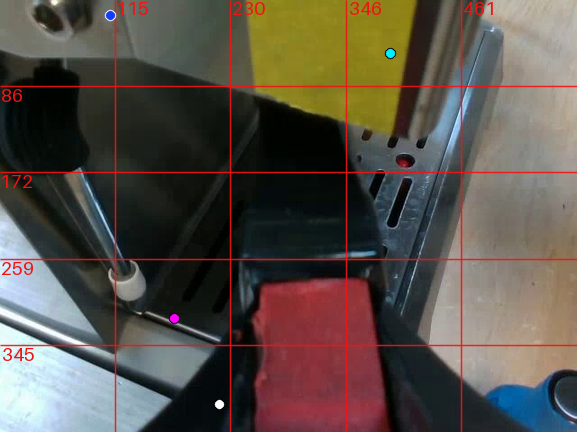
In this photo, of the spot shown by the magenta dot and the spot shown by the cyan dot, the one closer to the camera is the spot shown by the cyan dot.
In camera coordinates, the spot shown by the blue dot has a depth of 0.09 m.
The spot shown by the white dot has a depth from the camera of 0.08 m.
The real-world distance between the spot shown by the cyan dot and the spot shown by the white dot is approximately 0.06 m.
